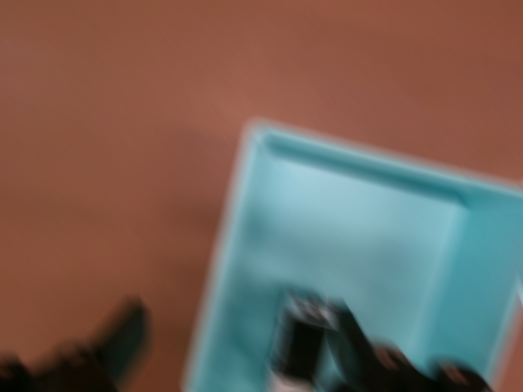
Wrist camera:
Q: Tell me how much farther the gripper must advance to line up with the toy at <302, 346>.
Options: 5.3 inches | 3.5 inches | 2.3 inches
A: 5.3 inches
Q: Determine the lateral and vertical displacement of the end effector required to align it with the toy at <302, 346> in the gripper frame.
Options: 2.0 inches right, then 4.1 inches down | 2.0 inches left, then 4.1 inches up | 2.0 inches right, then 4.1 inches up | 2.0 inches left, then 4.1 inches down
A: 2.0 inches right, then 4.1 inches down
